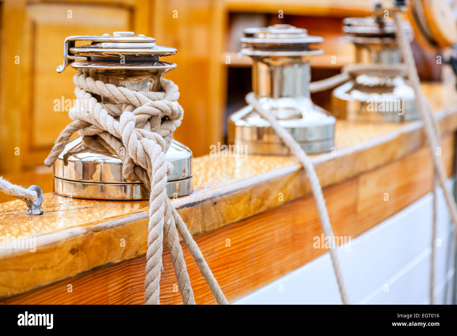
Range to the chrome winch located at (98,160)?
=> 83.6 cm
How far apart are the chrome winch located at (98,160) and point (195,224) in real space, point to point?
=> 12.8 cm
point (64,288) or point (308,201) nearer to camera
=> Point (64,288)
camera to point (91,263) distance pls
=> 76.5 cm
